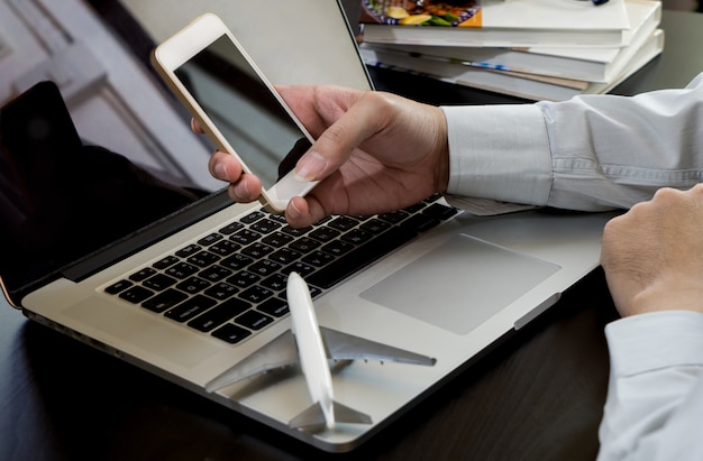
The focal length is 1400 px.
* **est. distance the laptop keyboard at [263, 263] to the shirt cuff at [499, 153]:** 19 centimeters
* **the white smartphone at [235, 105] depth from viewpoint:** 89 centimeters
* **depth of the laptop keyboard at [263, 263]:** 90 centimeters
